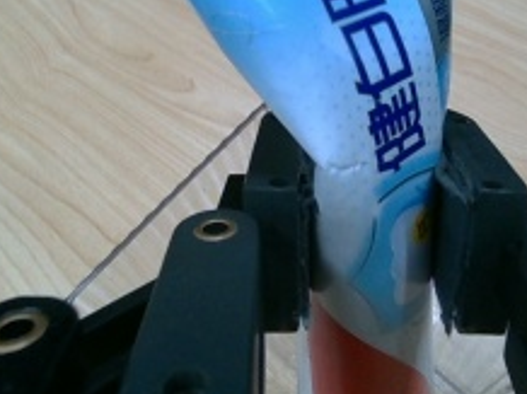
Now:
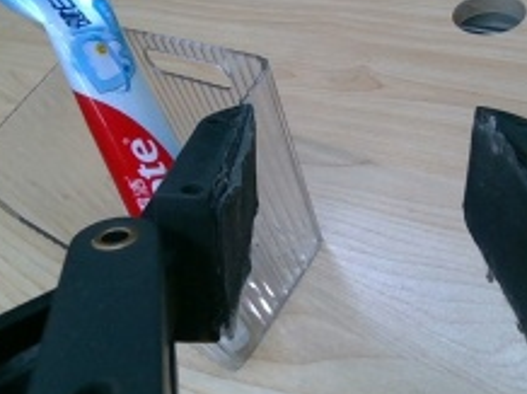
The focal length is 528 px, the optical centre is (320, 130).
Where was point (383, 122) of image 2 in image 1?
out of view
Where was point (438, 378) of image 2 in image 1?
out of view
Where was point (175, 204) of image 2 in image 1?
on the gripper
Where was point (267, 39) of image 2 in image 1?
hidden
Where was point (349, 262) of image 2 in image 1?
out of view
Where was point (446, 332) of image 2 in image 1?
out of view
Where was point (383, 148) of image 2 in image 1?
out of view
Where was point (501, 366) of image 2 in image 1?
out of view
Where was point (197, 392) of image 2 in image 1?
out of view
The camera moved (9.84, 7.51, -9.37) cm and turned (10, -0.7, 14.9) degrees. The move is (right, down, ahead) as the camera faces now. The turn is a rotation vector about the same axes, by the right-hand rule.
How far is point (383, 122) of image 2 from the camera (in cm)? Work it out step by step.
In image 1: out of view, so can't triangulate
Estimated depth ≈ 32.2 cm
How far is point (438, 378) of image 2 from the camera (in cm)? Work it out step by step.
In image 1: out of view, so can't triangulate
Estimated depth ≈ 21.5 cm
